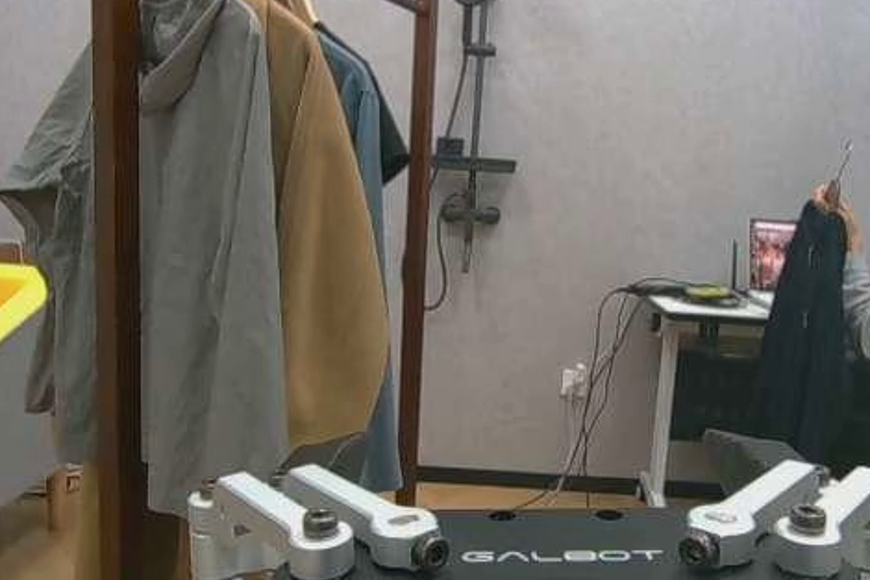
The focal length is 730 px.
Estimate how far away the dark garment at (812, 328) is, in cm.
168.5
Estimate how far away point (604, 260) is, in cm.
246.1
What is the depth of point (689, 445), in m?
2.45
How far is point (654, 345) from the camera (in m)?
2.47
